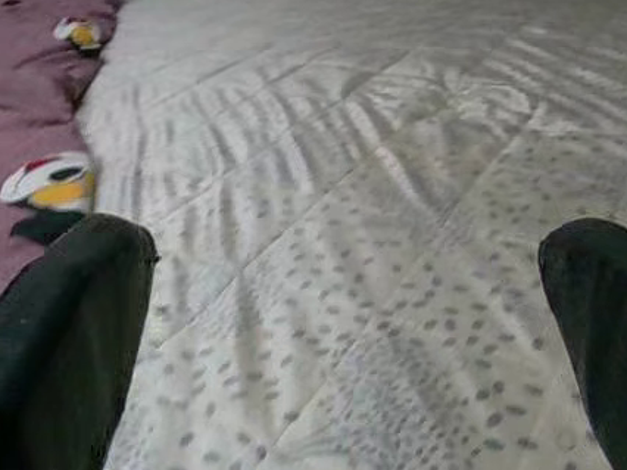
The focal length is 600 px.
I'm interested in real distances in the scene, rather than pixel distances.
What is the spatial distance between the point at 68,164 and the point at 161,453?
29.4cm

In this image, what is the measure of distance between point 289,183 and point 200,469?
0.254 meters

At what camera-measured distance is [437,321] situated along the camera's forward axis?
32.8cm

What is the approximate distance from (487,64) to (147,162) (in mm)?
394

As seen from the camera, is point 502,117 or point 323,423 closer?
point 323,423

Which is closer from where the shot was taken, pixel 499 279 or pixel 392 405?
pixel 392 405

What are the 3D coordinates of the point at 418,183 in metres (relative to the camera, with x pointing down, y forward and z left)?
(-0.039, 0.456, -0.080)

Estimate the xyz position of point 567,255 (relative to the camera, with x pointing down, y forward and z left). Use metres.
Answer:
(0.003, 0.096, -0.040)

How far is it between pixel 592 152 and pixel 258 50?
0.460 meters

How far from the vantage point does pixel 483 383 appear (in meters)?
0.290

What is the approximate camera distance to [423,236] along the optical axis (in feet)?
1.300

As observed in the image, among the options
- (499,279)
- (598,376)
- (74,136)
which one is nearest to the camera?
(598,376)

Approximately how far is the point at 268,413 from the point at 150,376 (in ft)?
0.224

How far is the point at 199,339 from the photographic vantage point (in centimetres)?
33.3

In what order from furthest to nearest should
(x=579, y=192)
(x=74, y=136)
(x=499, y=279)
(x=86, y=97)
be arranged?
1. (x=86, y=97)
2. (x=74, y=136)
3. (x=579, y=192)
4. (x=499, y=279)

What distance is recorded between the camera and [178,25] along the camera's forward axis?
0.932 m

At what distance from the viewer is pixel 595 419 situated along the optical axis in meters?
0.091

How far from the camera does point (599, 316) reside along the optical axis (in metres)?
0.087

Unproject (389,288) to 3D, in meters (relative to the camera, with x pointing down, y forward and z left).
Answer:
(0.031, 0.354, -0.044)

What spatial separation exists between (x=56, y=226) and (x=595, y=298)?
389 millimetres

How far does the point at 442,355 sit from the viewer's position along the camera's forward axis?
30.7 cm

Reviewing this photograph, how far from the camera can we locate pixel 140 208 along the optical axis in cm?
45.8
